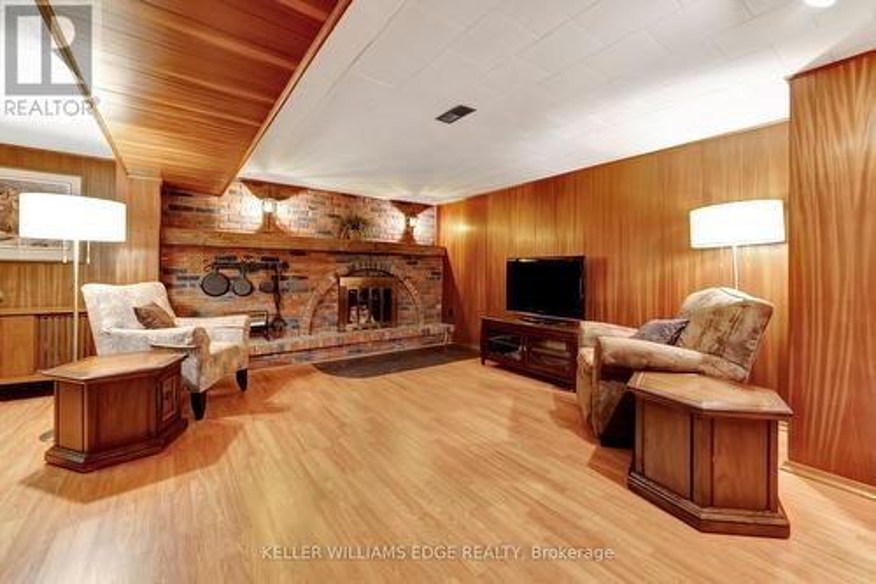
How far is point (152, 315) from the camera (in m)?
2.64
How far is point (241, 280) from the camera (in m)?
4.10
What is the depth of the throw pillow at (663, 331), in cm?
225.3
